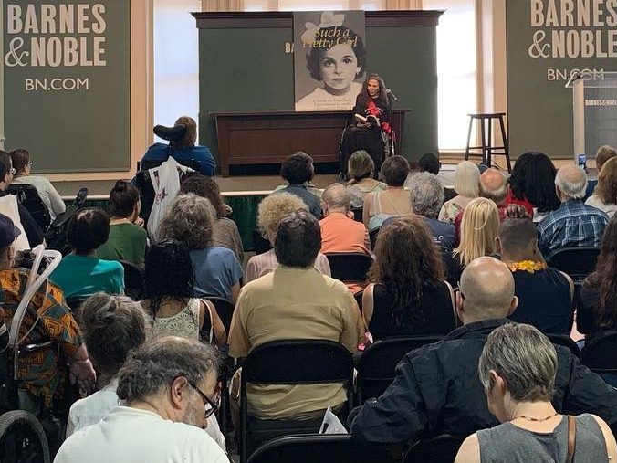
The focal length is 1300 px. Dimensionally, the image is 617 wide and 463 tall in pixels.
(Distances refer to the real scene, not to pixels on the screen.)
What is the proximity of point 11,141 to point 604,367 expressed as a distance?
1105cm

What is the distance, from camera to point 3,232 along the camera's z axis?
13.9ft

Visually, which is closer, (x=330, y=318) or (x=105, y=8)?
(x=330, y=318)

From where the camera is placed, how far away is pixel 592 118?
14.0 metres

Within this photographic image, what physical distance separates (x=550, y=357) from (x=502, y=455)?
274 millimetres

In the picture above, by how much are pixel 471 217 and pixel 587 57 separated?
391 inches

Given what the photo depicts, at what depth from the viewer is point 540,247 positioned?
21.6 ft

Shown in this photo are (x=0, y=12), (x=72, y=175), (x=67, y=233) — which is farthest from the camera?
(x=72, y=175)

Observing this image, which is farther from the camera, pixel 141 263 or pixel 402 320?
pixel 141 263

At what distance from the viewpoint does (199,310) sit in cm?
453

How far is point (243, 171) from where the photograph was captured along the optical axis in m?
13.5

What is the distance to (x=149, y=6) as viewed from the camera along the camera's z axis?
1531cm

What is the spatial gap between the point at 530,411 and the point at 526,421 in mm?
45

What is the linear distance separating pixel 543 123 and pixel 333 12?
285cm

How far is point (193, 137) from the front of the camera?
8810 millimetres

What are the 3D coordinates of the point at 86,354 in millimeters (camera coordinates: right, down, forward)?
(-736, 408, 4295)

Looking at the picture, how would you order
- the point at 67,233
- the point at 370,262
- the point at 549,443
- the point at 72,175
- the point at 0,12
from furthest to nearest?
the point at 72,175, the point at 0,12, the point at 370,262, the point at 67,233, the point at 549,443

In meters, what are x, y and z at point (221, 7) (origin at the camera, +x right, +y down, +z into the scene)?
(-1.04, -2.67, 15.53)

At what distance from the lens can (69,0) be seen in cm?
1444

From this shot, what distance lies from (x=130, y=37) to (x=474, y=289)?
11.6 meters

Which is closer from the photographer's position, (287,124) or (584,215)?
(584,215)

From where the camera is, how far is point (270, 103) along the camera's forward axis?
47.3 ft

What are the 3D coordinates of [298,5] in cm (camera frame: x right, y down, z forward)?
(-13, -275, 1580)
